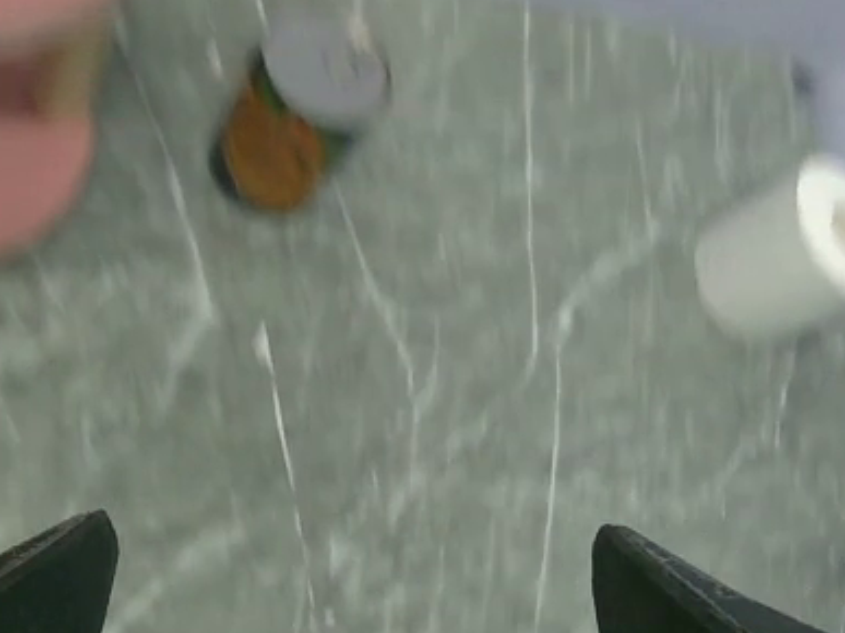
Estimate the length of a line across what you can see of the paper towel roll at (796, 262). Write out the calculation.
Physical size ≈ 10.6 cm
Edges: (769, 189), (818, 320)
Size in pixels = sqrt((818 - 769)^2 + (320 - 189)^2) = 140 px
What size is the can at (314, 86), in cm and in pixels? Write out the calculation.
Physical size ≈ 12.1 cm
Edges: (236, 200), (357, 24)
Size in pixels = sqrt((357 - 236)^2 + (200 - 24)^2) = 214 px
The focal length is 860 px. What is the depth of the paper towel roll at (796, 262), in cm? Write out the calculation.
Distance from the camera = focal length * physical size / size in pixels = 860 * 10.6 / 140 = 65.1 cm
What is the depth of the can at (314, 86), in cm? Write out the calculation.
Distance from the camera = focal length * physical size / size in pixels = 860 * 12.1 / 214 = 48.6 cm
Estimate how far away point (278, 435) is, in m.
0.499
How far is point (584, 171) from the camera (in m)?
0.673
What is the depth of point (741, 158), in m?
0.771
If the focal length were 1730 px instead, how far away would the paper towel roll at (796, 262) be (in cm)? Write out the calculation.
Distance from the camera = focal length * physical size / size in pixels = 1730 * 10.6 / 140 = 131.0 cm
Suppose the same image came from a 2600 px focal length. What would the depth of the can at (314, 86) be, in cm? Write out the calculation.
Distance from the camera = focal length * physical size / size in pixels = 2600 * 12.1 / 214 = 147.0 cm
